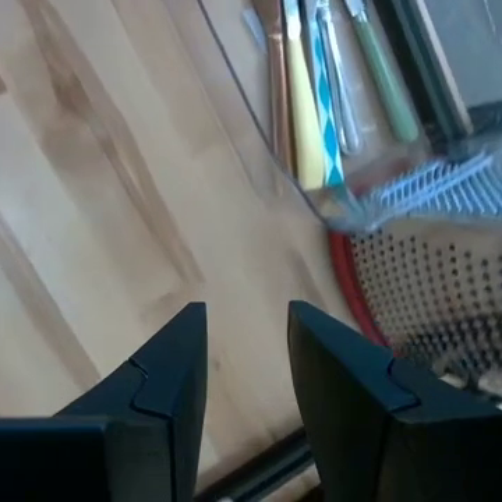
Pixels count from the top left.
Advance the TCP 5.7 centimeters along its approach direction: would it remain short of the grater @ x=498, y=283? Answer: yes
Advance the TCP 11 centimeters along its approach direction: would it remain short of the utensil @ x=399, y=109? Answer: yes
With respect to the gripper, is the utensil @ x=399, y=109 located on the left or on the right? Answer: right
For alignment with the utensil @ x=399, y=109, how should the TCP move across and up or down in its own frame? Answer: right 0.133 meters and up 0.034 meters
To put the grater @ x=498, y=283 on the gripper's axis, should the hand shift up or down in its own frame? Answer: down
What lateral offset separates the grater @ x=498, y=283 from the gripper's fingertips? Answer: right 0.129 meters
